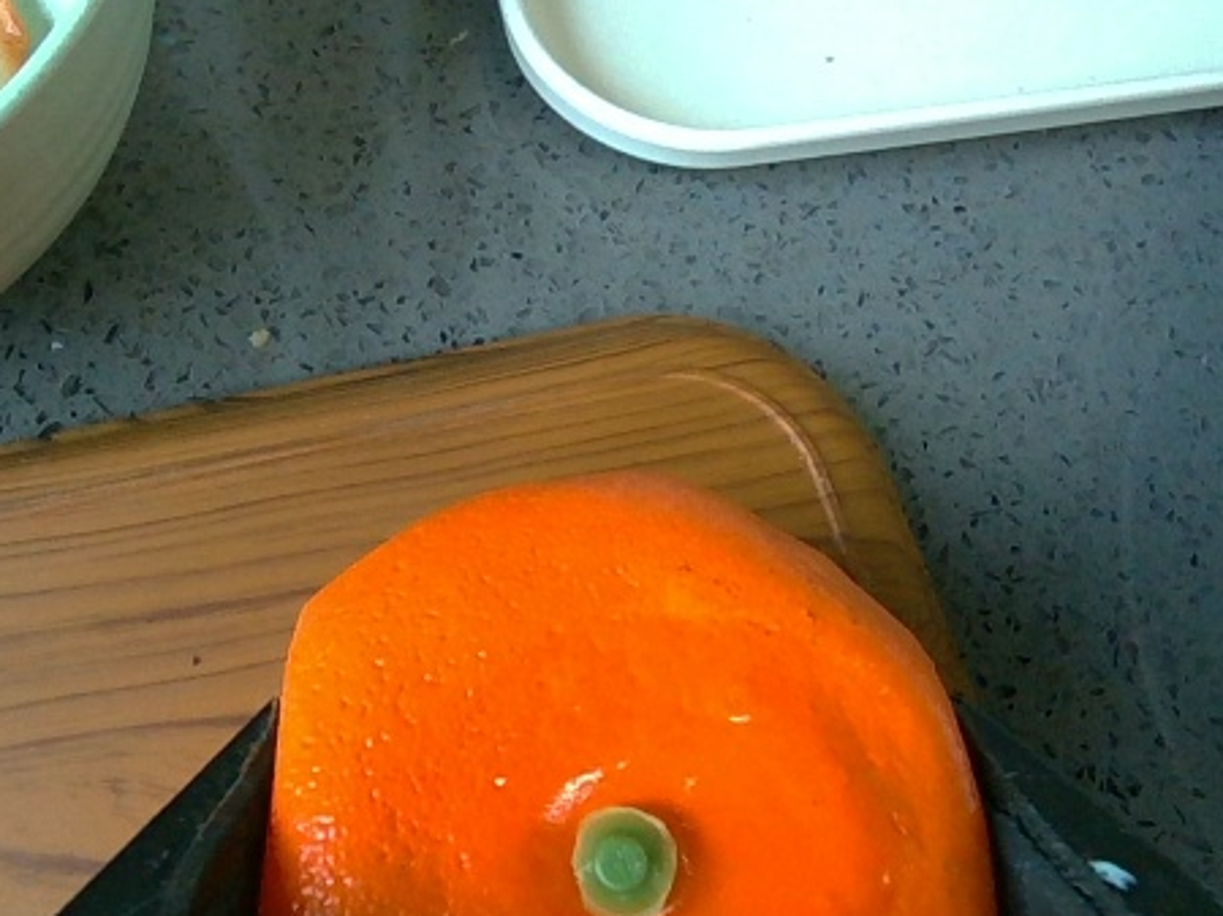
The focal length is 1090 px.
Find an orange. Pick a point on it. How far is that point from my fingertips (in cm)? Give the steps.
Where the fingertips would meet: at (601, 734), depth ≈ 10.2 cm
Orange: at (582, 691), depth ≈ 8.0 cm
Ahead = object depth − fingertip depth = 8.0 − 10.2 = -2.2 cm
Right of the fingertips ≈ -0.3 cm
Down from the fingertips ≈ -0.8 cm
Total distance = √(ahead² + right² + down²) = √((-2.2)² + (-0.3)² + (-0.8)²) = 2.4 cm
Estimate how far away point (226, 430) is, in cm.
14.6
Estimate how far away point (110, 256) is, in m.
0.167
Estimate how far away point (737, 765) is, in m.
0.078
